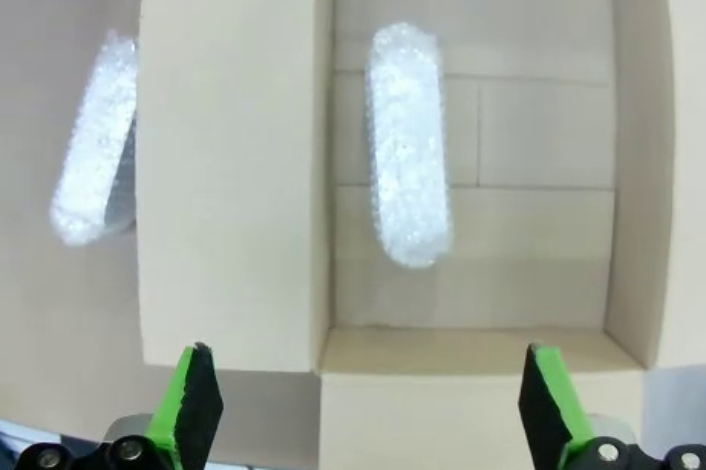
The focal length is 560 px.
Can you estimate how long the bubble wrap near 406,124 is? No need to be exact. 17 centimeters
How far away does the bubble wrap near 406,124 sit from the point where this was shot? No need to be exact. 38 centimeters
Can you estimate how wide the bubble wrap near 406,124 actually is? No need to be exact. 5 centimeters
